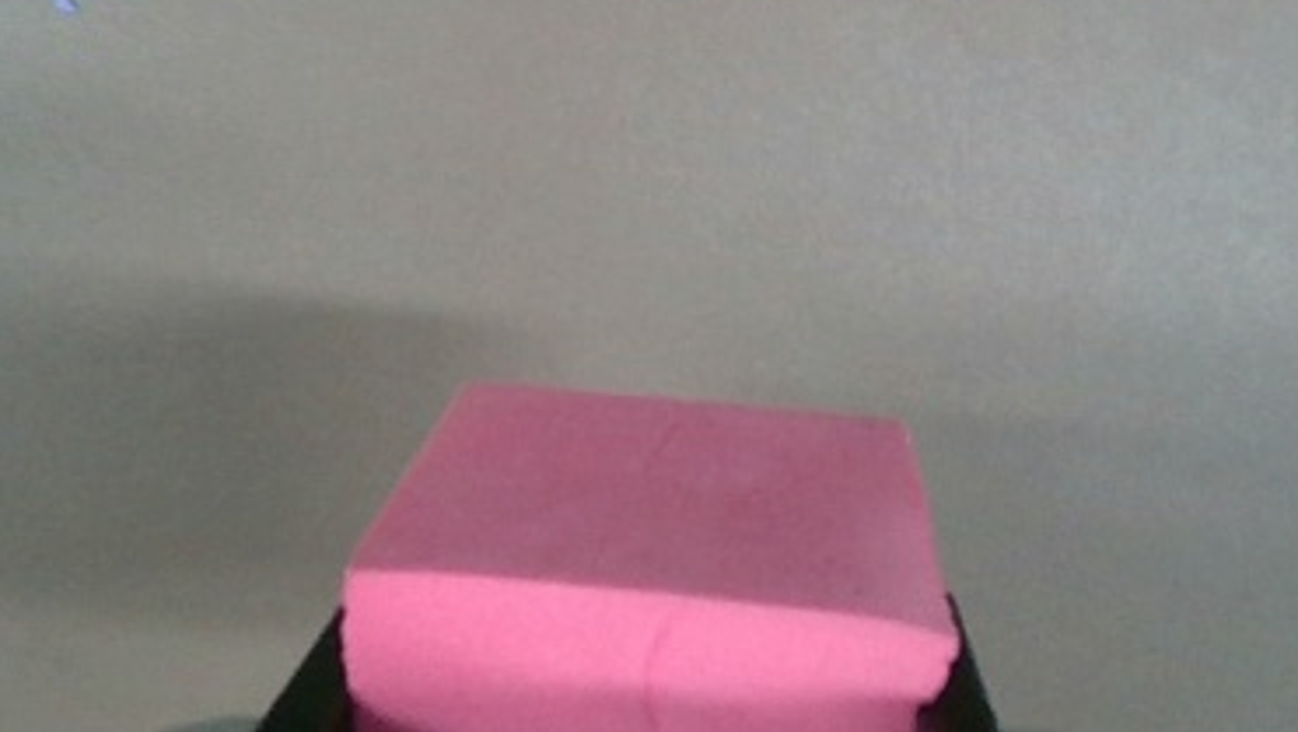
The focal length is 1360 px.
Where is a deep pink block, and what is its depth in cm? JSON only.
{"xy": [649, 635], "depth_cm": 12.4}
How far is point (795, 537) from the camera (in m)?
0.14
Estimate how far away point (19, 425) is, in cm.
29.5
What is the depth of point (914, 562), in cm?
13.8
